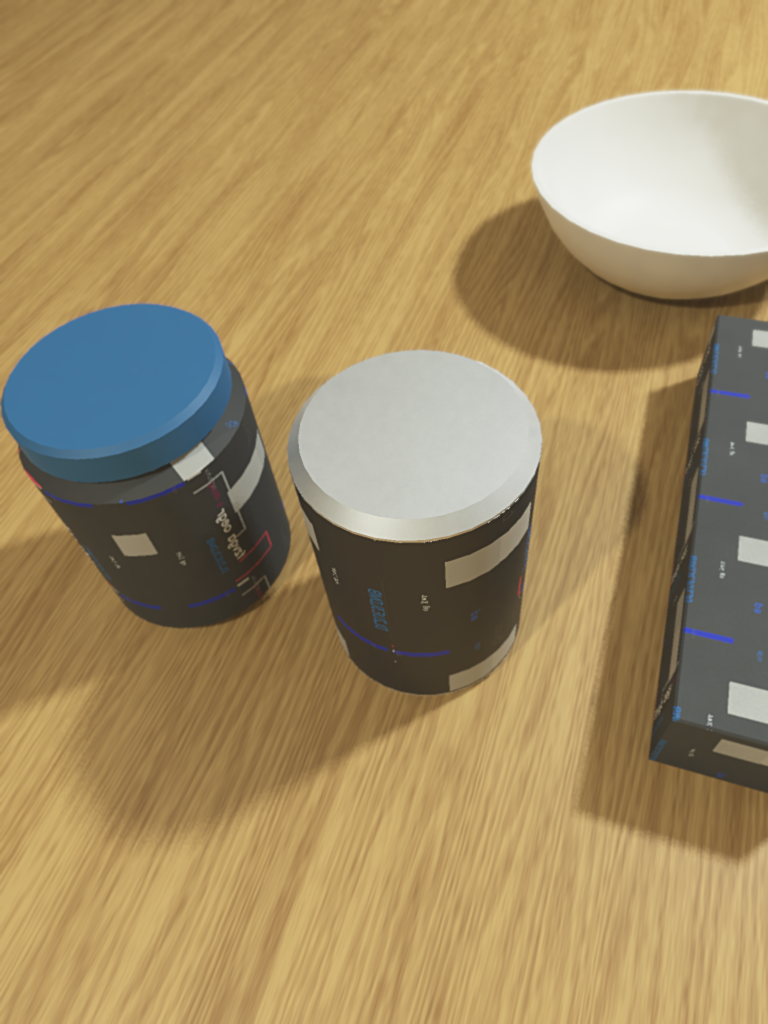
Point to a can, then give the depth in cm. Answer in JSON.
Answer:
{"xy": [420, 513], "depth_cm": 19.0}

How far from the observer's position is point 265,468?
0.28m

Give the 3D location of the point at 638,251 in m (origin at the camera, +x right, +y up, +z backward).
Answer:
(0.120, 0.122, -0.342)

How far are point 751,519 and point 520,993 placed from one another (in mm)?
175

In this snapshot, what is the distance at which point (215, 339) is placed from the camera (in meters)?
0.24

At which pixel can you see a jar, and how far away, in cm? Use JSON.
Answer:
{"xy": [152, 461], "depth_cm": 22.4}

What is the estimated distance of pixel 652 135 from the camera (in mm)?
437

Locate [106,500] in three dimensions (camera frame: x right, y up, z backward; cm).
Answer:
(-8.7, 0.4, -22.9)

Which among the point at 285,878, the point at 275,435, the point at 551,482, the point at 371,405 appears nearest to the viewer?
the point at 371,405

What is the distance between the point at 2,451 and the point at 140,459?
0.20 metres

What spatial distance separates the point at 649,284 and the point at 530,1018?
1.035 feet

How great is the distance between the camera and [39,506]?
1.148ft

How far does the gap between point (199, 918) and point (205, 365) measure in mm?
180

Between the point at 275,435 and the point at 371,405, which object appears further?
the point at 275,435

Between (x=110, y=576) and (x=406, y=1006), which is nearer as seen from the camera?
(x=406, y=1006)

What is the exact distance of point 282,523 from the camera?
0.30 m

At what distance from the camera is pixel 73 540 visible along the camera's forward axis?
0.34 metres

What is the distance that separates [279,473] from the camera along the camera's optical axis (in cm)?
34.9

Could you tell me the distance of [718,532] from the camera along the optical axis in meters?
0.26
